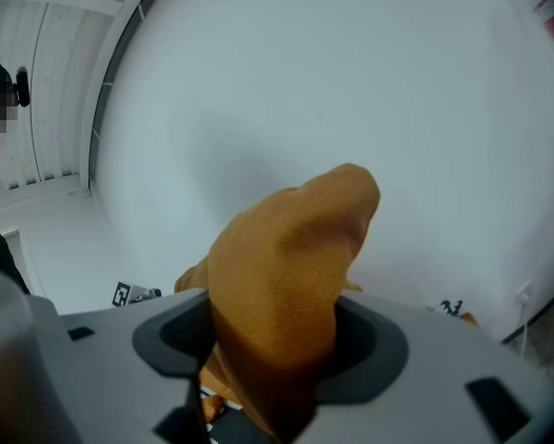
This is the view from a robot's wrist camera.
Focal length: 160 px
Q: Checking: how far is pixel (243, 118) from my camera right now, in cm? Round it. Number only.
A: 38
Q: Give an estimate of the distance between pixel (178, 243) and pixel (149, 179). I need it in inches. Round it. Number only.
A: 14
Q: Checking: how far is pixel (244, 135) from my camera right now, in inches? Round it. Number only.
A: 15
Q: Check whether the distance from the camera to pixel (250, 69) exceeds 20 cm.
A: yes
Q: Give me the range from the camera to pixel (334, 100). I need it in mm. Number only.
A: 289
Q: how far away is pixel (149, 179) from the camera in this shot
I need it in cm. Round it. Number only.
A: 64
